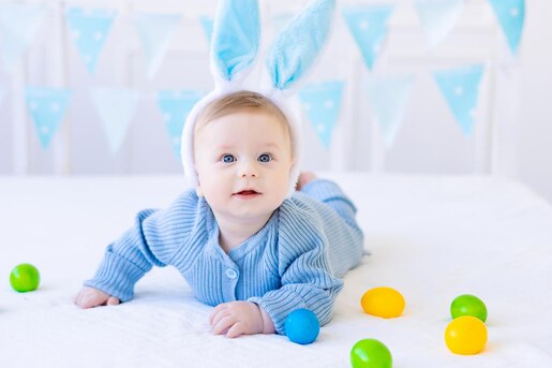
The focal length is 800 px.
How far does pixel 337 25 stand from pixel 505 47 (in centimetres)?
55

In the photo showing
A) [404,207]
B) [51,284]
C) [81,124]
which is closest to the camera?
[51,284]

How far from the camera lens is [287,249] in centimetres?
105

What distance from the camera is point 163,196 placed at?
186 cm

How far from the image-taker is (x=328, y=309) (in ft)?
3.38

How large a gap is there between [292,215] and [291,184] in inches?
1.7

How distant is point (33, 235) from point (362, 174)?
3.12 ft

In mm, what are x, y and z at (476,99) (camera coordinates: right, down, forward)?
(501, -212, 2012)

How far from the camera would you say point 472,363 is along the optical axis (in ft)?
2.88

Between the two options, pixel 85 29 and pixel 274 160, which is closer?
pixel 274 160

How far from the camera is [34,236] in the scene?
1490mm

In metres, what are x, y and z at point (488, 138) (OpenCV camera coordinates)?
(0.74, -0.16, 2.83)

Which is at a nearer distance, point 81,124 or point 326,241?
point 326,241

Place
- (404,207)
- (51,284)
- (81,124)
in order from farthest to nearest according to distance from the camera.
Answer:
(81,124)
(404,207)
(51,284)

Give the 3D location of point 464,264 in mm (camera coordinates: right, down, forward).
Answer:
(311, 132, 1329)

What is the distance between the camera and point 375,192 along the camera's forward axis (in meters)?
1.93

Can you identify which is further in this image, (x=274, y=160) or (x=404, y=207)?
(x=404, y=207)

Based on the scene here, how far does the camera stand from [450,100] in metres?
2.02

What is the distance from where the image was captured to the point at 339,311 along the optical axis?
1091 mm

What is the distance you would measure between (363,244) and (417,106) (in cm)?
148

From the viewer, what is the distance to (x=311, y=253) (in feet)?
3.47

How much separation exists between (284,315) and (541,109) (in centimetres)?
213

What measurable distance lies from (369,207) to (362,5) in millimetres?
580
